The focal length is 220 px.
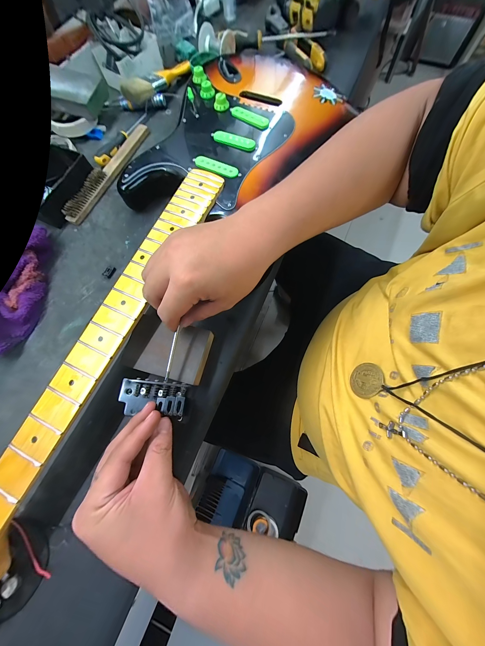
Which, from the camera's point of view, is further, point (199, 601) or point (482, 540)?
point (199, 601)

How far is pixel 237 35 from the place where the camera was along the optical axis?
45.0cm

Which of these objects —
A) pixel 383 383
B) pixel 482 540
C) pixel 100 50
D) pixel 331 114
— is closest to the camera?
pixel 482 540

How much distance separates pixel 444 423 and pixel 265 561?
0.215 metres

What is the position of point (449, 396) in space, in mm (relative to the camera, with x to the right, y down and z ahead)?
(175, 63, 183)

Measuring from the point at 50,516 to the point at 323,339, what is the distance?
0.419 meters

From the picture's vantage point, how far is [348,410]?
27.1 cm

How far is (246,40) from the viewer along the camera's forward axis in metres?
0.453

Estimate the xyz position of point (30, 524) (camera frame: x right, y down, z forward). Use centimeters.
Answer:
(-24.2, 23.0, 24.6)

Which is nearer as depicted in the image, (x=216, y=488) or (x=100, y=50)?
(x=100, y=50)

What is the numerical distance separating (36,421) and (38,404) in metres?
0.017

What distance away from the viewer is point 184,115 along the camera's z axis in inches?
14.24

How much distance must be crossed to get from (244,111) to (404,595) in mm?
609

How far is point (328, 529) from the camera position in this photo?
77.0cm

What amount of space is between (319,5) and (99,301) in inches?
27.94

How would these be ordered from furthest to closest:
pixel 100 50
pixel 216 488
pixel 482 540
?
pixel 216 488, pixel 100 50, pixel 482 540

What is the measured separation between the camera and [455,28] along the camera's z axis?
146.6 cm

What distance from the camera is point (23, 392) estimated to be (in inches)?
11.50

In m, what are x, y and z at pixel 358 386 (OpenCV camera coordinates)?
(0.148, 0.081, 0.275)

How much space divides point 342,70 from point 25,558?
1.005 m

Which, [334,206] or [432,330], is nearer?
[432,330]

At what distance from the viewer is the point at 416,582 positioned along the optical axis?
16.8 centimetres

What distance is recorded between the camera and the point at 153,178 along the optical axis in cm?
32.9
